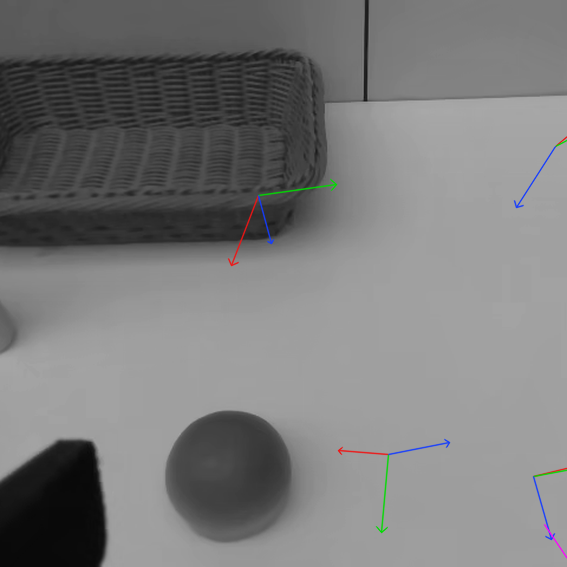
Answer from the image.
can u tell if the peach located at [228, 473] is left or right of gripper left
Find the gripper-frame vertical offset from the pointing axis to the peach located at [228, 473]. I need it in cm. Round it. down by 15
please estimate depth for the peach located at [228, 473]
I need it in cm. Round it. 37
